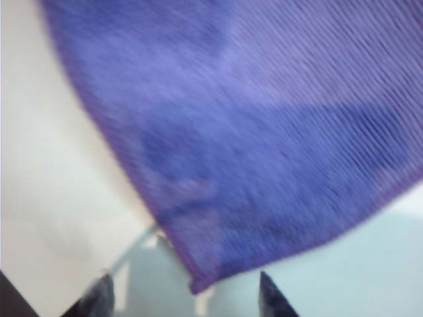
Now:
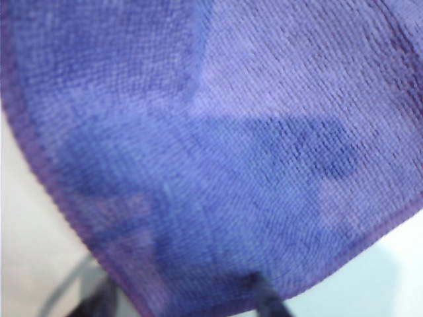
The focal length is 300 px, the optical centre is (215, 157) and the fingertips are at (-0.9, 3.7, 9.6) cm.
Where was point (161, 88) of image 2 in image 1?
[192, 41]
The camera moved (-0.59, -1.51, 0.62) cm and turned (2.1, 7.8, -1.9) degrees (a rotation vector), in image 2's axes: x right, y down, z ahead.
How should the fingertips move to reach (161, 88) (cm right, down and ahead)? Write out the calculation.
In image 1: (192, 41)
Lens distortion: small
Without the rotation = (192, 41) rotated by (-2.1, -7.8, 1.9) degrees = (155, 50)
Shift in y = 50 - 88 = -38 px
Pixels from centre = 50 - 157 = -107 px
Depth = (focal length * move down - pixels from centre * move ahead) / shift = (300 * (-1.51) - (-107) * 0.62) / (-38) = (-453 - (-66.34)) / (-38) = -386.66 / (-38) = 10.2 cm
Right of the camera = (x - centre x) * depth / focal length = (161 - 215) * 10.2 / 300 = -1.8 cm
Down from the camera = (y - centre y) * depth / focal length = (88 - 157) * 10.2 / 300 = -2.3 cm
From the fingertips = (right, down, depth) - fingertips = (-1.8, -2.3, 10.2) - (-0.9, 3.7, 9.6) = (-0.9, -6.0, 0.6) cm
Would the fingertips close on that exact spot? no
